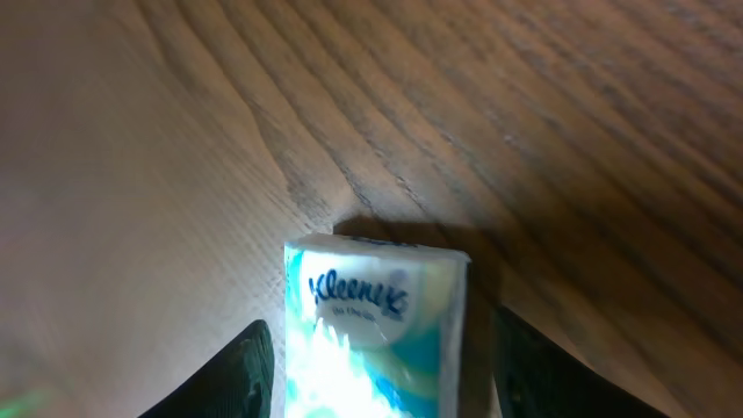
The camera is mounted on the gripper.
> fingers to the wipes packet at (x=375, y=290) how far
[A] 1.4 cm
[B] 2.5 cm
[A] 1.4 cm
